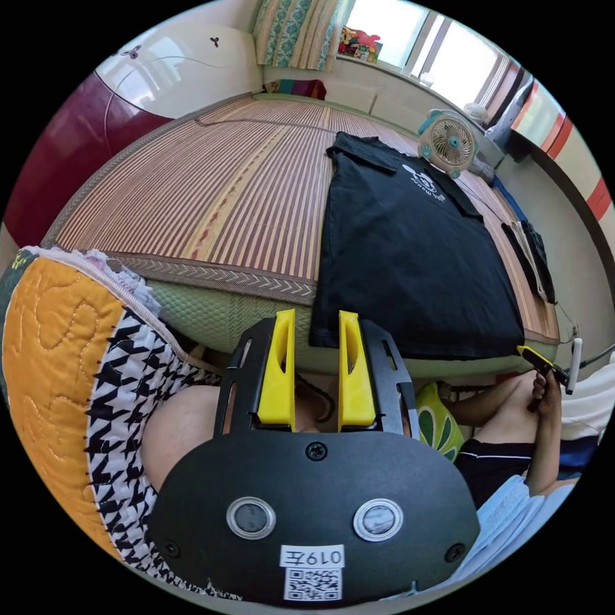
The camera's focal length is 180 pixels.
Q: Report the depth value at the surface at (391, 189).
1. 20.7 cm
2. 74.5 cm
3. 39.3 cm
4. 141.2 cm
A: 3
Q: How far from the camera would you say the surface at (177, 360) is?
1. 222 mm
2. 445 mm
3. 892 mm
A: 1
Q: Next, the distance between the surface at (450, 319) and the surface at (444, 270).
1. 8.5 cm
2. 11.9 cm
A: 2
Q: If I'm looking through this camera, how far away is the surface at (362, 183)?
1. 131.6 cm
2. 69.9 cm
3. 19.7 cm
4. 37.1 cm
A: 4
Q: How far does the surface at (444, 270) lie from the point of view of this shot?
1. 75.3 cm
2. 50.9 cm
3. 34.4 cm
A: 3
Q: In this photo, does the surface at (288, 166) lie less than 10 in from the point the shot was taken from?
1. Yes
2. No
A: 2
